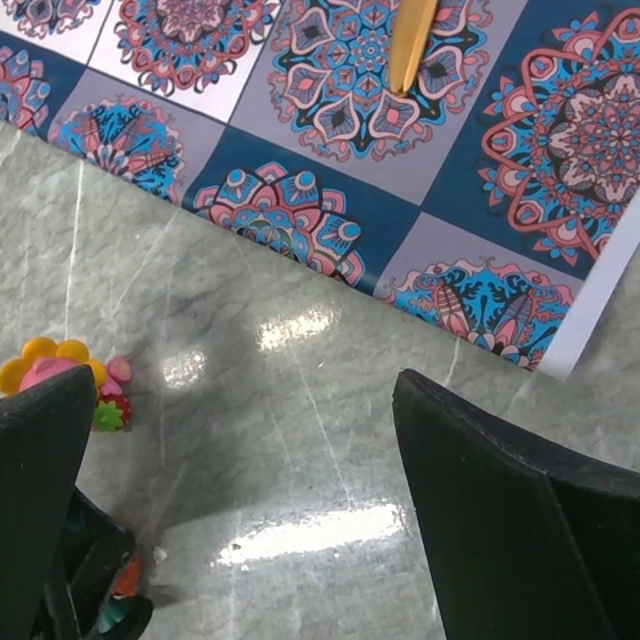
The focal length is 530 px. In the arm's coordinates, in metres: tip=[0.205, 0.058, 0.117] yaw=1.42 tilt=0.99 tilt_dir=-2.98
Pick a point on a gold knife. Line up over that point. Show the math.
Gold knife: at (406, 40)
Going straight down, the gripper lands at: (349, 365)
Offset right in the image ≈ 0.029 m
Offset up in the image ≈ 0.153 m
Image right, in the arm's axes = (cos(yaw), sin(yaw)) = (cos(1.42), sin(1.42)) = (0.150, 0.989)
Image up, in the arm's axes = (-sin(yaw), cos(yaw)) = (-0.989, 0.150)
Move = offset right × image right + offset up × image up = 0.029 × (0.150, 0.989) + 0.153 × (-0.989, 0.150) = (-0.147, 0.052) m
Goal = tip + move = (0.205, 0.058) + (-0.147, 0.052) = (0.058, 0.110) m
Length of the move = √((-0.147)² + 0.052²) = 0.156 m
Lined up to begin with (within 0.02 m)? 0.156 ≥ 0.02, so no
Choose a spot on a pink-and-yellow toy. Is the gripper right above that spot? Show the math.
Pink-and-yellow toy: at (44, 359)
Going straight down, the gripper lands at: (349, 365)
Offset right in the image ≈ -0.145 m
Offset up in the image ≈ 0.001 m
Image right, in the arm's axes = (cos(yaw), sin(yaw)) = (cos(1.42), sin(1.42)) = (0.150, 0.989)
Image up, in the arm's axes = (-sin(yaw), cos(yaw)) = (-0.989, 0.150)
Move = offset right × image right + offset up × image up = -0.145 × (0.150, 0.989) + 0.001 × (-0.989, 0.150) = (-0.023, -0.143) m
Goal = tip + move = (0.205, 0.058) + (-0.023, -0.143) = (0.182, -0.085) m
Length of the move = √((-0.023)² + (-0.143)²) = 0.145 m
Lined up (within 0.02 m)? 0.145 ≥ 0.02, so no
